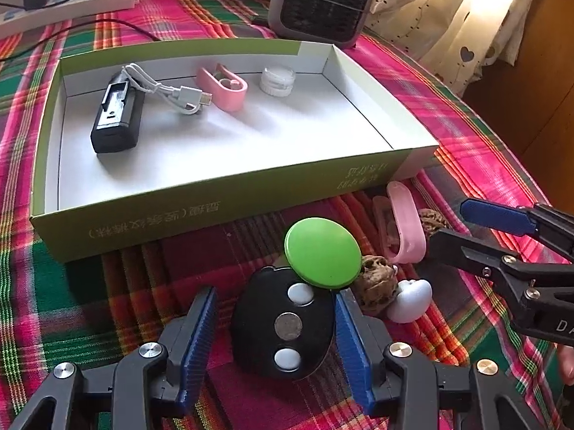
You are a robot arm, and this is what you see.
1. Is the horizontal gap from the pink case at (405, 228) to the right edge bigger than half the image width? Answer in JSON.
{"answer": "no"}
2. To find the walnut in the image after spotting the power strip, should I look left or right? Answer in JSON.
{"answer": "right"}
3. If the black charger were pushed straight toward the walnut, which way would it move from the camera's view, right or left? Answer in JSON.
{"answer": "right"}
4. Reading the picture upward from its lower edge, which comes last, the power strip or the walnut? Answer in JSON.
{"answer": "the power strip"}
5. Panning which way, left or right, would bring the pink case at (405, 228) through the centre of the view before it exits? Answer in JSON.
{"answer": "right"}
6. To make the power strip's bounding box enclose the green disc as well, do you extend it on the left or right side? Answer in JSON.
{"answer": "right"}
